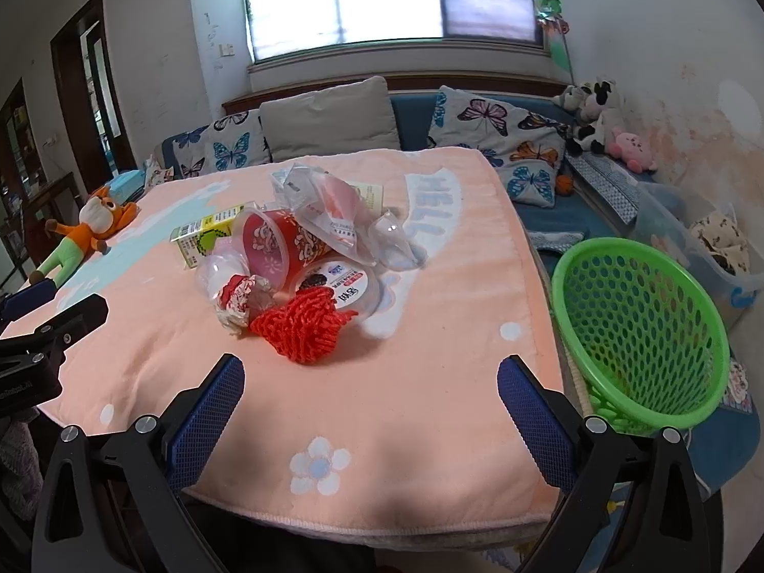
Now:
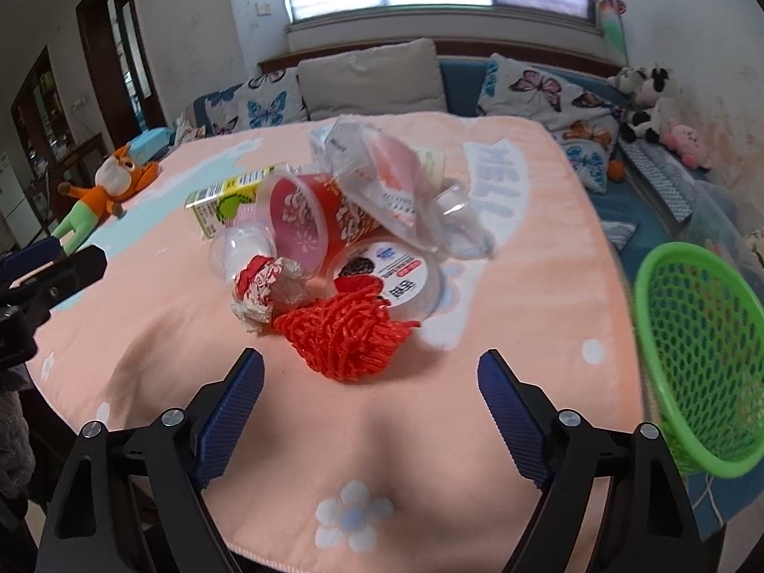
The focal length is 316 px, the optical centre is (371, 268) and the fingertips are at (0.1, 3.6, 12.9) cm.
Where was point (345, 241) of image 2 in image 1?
[303, 261]
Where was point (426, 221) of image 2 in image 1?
[366, 242]
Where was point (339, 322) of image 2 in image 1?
[298, 313]
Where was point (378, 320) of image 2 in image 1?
[326, 311]
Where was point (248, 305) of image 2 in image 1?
[230, 312]
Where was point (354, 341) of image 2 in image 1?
[309, 325]
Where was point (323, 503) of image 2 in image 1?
[295, 457]
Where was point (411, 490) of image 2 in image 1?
[365, 441]
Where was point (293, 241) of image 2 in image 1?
[262, 265]
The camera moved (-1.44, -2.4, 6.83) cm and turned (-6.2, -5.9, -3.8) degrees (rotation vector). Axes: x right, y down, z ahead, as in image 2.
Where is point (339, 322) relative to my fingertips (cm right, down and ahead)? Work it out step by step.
Same point in image 1: (298, 313)
Lens distortion: small
With the camera's turn undone = (298, 313) rotated by (6.2, 5.9, 3.8) degrees = (330, 274)
Disparity in y = 274 - 322 = -48 px
Pixels from centre = 274 - 268 = 6 px
Depth = (focal length * move down - pixels from centre * move ahead) / disparity = (316 * (-2.4) - 6 * 6.83) / (-48) = (-758.4 - 40.98) / (-48) = -799.38 / (-48) = 16.7 cm
Right of the camera = (x - centre x) * depth / focal length = (339 - 371) * 16.7 / 316 = -1.7 cm
Down from the camera = (y - centre y) * depth / focal length = (322 - 268) * 16.7 / 316 = 2.9 cm
From the fingertips = (right, down, depth) - fingertips = (-1.7, 2.9, 16.7) - (0.1, 3.6, 12.9) = (-1.8, -0.7, 3.8) cm
Between the fingers? no
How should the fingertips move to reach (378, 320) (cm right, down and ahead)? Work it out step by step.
Same point in image 1: (326, 311)
Lens distortion: small
With the camera's turn undone = (326, 311) rotated by (6.2, 5.9, 3.8) degrees = (358, 274)
Disparity in y = 274 - 320 = -46 px
Pixels from centre = 274 - 268 = 6 px
Depth = (focal length * move down - pixels from centre * move ahead) / disparity = (316 * (-2.4) - 6 * 6.83) / (-46) = (-758.4 - 40.98) / (-46) = -799.38 / (-46) = 17.4 cm
Right of the camera = (x - centre x) * depth / focal length = (378 - 371) * 17.4 / 316 = 0.4 cm
Down from the camera = (y - centre y) * depth / focal length = (320 - 268) * 17.4 / 316 = 2.9 cm
From the fingertips = (right, down, depth) - fingertips = (0.4, 2.9, 17.4) - (0.1, 3.6, 12.9) = (0.3, -0.7, 4.5) cm
Between the fingers? no
